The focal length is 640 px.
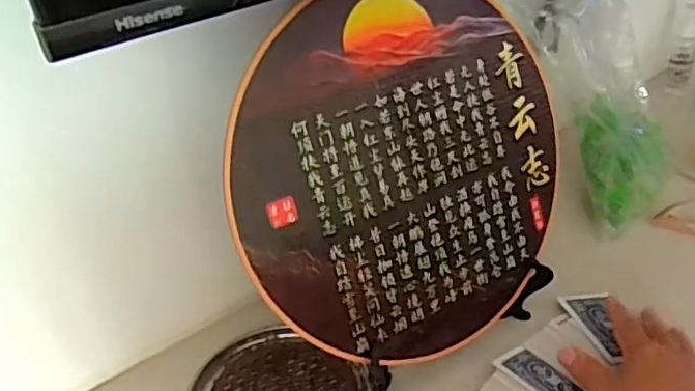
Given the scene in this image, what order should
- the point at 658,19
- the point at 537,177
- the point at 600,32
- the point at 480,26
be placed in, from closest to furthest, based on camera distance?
the point at 480,26
the point at 537,177
the point at 600,32
the point at 658,19

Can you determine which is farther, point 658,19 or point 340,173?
point 658,19

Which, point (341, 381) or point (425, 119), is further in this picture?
point (341, 381)

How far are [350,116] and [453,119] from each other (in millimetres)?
92

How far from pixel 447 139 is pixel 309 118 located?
11.8 centimetres

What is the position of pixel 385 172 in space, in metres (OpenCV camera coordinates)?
(0.030, -0.017, 0.470)

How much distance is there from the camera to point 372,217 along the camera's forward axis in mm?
468

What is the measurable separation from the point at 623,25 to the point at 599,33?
28 millimetres

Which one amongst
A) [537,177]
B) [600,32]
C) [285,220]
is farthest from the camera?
[600,32]

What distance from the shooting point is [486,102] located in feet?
1.683

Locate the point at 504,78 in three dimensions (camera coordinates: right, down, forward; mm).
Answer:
(133, -98, 524)

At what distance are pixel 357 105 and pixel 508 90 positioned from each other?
5.88 inches

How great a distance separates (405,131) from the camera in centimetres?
47.6

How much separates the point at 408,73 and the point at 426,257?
0.468 ft

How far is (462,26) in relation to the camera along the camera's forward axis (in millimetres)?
494

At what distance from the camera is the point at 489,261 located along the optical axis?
53.0 centimetres

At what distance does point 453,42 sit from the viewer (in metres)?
0.491

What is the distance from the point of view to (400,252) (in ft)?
1.588

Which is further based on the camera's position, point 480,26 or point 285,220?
point 480,26

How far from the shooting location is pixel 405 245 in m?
0.485

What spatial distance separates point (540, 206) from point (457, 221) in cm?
10.0

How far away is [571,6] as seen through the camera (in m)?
0.704

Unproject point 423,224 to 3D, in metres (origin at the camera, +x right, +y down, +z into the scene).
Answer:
(0.060, 0.023, 0.490)
